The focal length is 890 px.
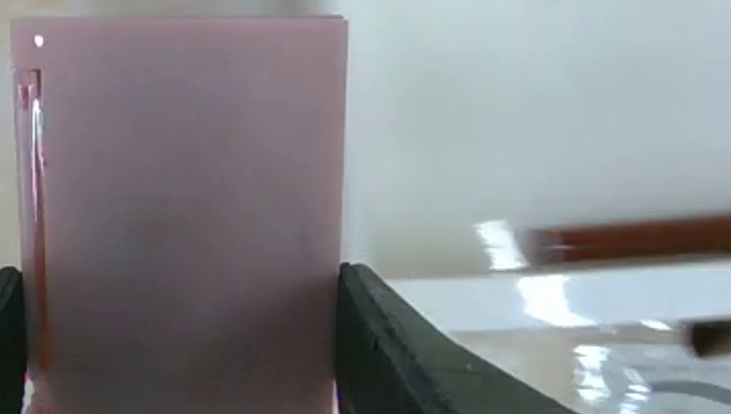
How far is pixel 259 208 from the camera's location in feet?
0.453

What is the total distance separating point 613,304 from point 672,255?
7.8 cm

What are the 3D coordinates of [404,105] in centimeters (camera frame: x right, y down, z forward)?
(1.2, -3.3, 29.8)

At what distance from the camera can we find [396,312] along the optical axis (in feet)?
0.407

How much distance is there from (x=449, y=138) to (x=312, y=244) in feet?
0.542

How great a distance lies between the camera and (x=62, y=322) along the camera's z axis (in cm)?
13.6

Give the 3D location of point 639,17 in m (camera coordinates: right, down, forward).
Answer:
(0.091, -0.065, 0.321)

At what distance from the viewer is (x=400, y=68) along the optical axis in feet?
0.983

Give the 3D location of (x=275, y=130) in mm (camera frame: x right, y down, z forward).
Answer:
(-14, -12, 137)

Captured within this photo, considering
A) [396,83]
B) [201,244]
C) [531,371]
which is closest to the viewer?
[201,244]

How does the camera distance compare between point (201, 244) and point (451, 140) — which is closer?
point (201, 244)

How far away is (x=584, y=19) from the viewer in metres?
0.317

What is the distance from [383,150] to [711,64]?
0.385ft

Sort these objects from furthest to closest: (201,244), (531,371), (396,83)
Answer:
(531,371)
(396,83)
(201,244)

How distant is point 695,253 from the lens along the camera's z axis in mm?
315

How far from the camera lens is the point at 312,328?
0.474ft

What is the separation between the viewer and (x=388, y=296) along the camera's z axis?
131 millimetres

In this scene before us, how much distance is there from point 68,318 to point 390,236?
0.548ft

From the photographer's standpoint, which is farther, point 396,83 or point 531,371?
point 531,371

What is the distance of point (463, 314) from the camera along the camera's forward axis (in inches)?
9.28

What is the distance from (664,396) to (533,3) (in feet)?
0.596

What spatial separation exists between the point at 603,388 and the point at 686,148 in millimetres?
120

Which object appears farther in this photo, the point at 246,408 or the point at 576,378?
the point at 576,378
